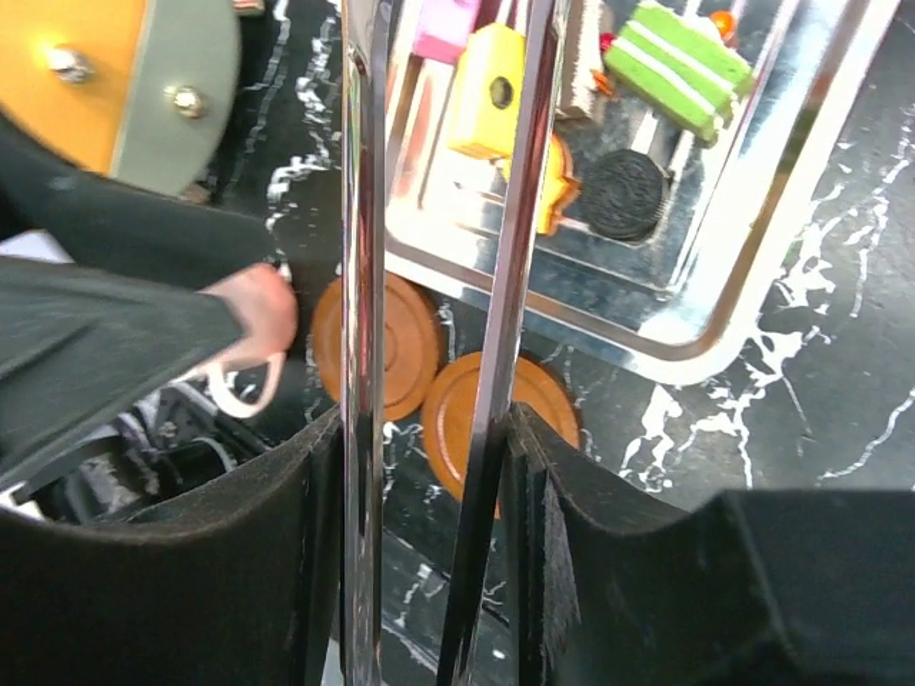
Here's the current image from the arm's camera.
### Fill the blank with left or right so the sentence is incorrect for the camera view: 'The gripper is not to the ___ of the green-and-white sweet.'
left

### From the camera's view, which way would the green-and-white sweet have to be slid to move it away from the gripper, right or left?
right

